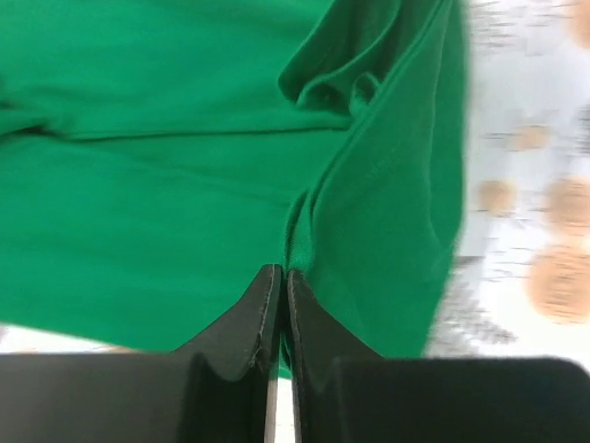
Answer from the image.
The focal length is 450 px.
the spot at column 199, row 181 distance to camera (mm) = 258
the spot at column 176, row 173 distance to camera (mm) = 260
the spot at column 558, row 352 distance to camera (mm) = 230
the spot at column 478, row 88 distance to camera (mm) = 248
